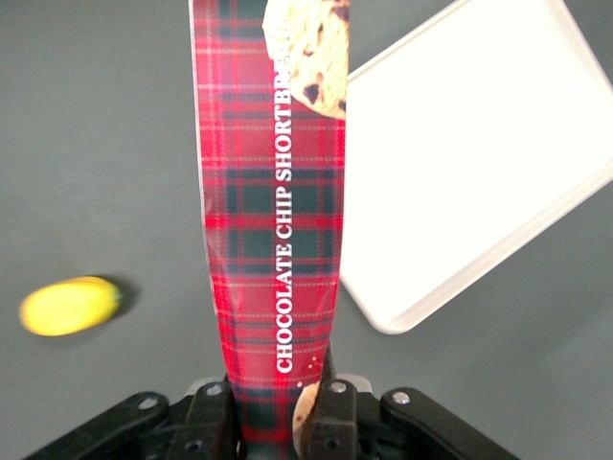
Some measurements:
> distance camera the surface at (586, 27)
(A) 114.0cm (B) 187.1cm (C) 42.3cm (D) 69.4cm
C
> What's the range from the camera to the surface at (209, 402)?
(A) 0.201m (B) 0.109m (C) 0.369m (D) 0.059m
B
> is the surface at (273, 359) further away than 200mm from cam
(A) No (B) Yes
A
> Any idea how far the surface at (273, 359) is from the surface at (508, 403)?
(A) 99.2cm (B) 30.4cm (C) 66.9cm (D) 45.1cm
D
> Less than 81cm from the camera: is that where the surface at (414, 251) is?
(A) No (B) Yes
B
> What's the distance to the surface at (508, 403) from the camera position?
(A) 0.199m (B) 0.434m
B
